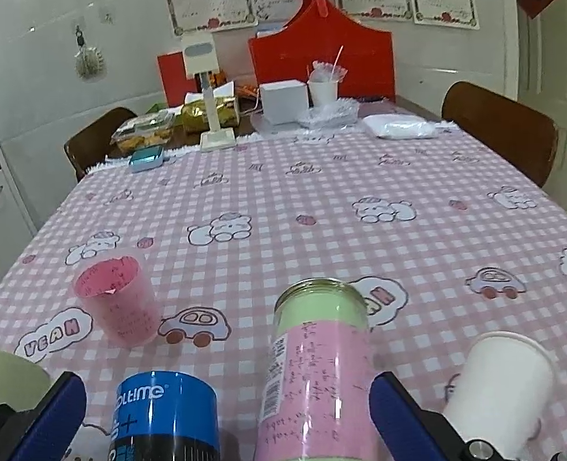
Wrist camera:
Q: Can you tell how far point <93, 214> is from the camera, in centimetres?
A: About 51.6 cm.
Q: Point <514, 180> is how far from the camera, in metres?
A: About 0.507 m.
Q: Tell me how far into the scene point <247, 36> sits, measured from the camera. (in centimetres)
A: About 106.4 cm.
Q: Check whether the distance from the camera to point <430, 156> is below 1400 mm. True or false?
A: True.
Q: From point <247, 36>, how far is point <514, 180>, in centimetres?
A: About 92.6 cm.
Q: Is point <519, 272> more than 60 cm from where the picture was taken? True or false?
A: False.
